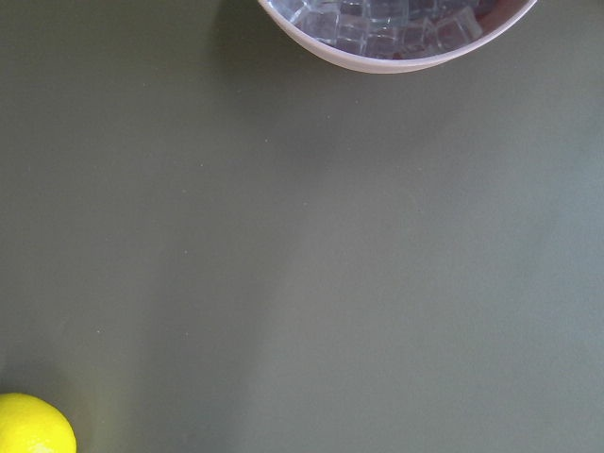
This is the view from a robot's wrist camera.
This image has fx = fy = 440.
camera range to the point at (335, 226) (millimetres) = 341
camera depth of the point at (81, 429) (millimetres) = 351
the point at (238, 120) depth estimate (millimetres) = 341
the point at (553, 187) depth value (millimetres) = 336
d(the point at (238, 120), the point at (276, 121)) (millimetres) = 30
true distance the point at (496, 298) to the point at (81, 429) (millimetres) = 347
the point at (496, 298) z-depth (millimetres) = 339
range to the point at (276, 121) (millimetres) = 340
